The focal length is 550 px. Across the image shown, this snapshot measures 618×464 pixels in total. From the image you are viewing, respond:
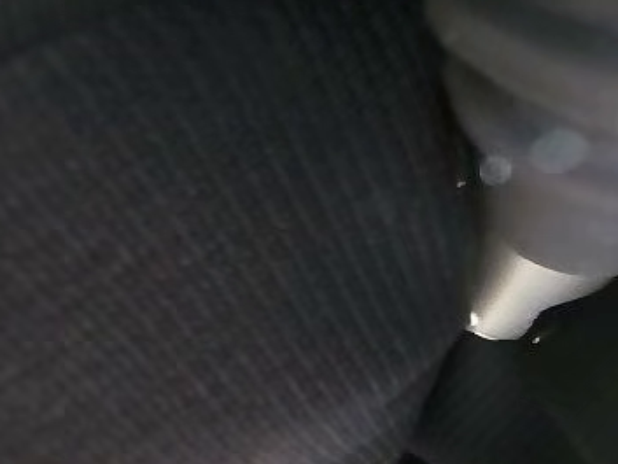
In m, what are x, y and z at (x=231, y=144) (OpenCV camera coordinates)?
(-0.010, -0.011, 0.068)

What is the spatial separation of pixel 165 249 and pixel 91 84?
0.069 feet

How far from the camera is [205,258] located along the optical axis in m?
0.067

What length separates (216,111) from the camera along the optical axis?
2.65 inches

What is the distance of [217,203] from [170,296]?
0.013 metres

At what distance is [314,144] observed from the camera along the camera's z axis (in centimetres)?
6.9

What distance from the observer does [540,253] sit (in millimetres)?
68

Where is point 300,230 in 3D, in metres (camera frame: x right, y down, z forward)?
(-0.001, 0.000, 0.069)

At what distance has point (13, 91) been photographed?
0.061 metres

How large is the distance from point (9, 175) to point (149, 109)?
0.017m

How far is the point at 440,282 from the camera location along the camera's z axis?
0.072 metres

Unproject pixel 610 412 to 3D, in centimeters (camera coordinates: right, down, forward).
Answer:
(3.9, 2.3, 7.1)

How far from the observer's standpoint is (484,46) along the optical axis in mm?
59

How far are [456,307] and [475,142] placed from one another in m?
0.022

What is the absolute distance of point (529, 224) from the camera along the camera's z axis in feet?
0.216

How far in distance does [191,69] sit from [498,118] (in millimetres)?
37

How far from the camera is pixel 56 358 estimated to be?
61 millimetres
